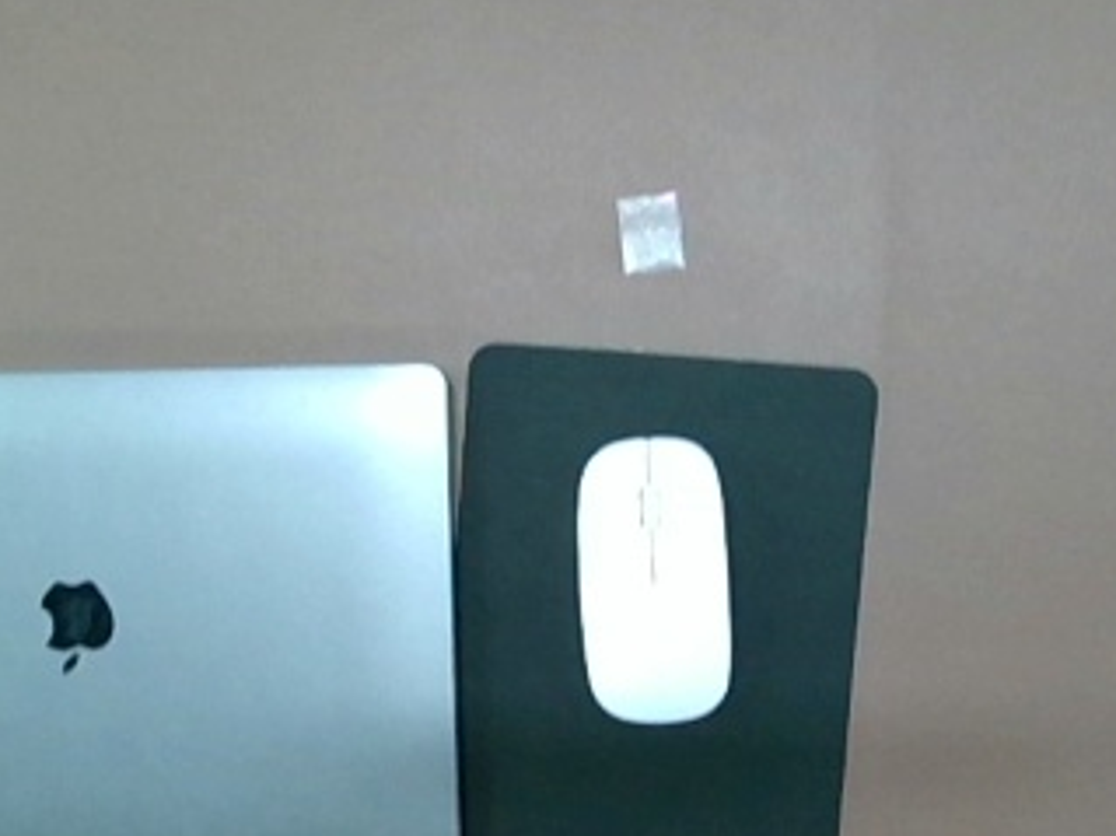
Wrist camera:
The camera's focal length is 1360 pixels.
A grasp on the white mouse requires a jaw opening of about 0.058 m.
Judging by eye, the small pale scrap is 0.535 m from the camera.
The overall length of the white mouse works out to 0.113 m.
